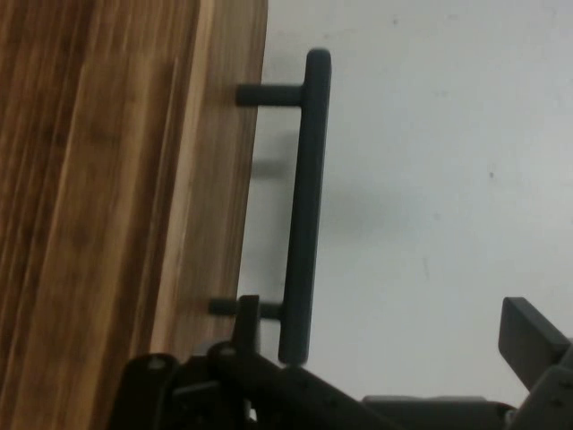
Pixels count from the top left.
How far is the point at x=303, y=206 from me, looking through this camera?
=> 11.6 inches
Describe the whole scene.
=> A dark bar-shaped handle is fixed by two posts to the edge of a brown wooden piece with visible grain. A pale, lightly speckled surface fills the right side of the view. Dark gripper parts reach in along the bottom and at the lower right.
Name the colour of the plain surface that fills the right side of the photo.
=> Light grey or off-white
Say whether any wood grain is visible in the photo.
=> Yes, it is.
need distance the point at x=303, y=206 to the surface at x=486, y=354
=> 5.6 inches
